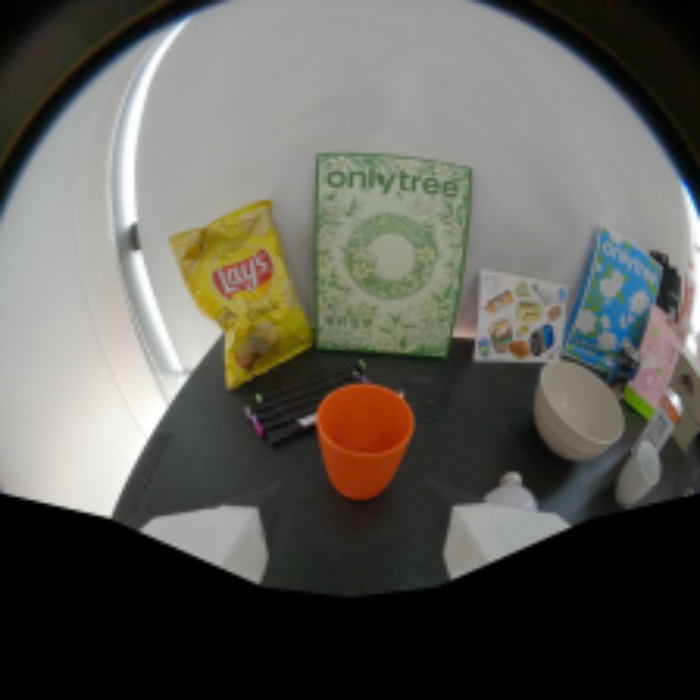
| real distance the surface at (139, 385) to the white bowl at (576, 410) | 77.2 cm |
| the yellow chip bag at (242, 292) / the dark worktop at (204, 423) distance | 17.2 cm |
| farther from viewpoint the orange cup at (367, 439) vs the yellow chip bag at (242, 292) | The yellow chip bag |
